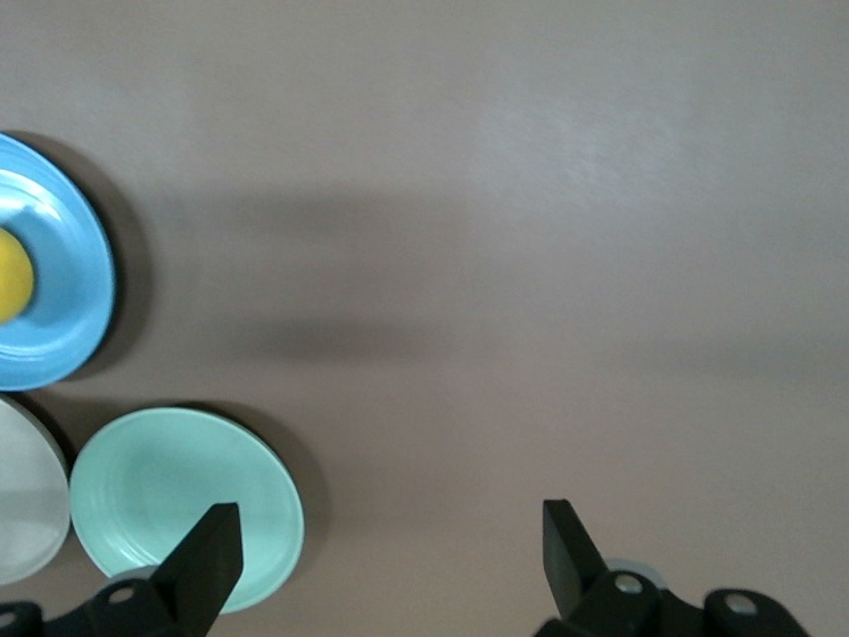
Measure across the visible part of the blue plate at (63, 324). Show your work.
Physical size ≈ 16.2 cm
Opposite edges: (57, 169), (57, 380)
Apparent size = 380 − 169 = 211 px
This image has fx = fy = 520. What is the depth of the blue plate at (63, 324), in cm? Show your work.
Depth = focal length × physical size ÷ apparent size = 520 × 16.2 ÷ 211 = 39.9 cm
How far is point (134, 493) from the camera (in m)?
0.443
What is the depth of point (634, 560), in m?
0.448
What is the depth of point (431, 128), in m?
0.360
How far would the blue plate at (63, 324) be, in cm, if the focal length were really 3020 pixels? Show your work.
Depth = focal length × physical size ÷ apparent size = 3020 × 16.2 ÷ 211 = 231.9 cm
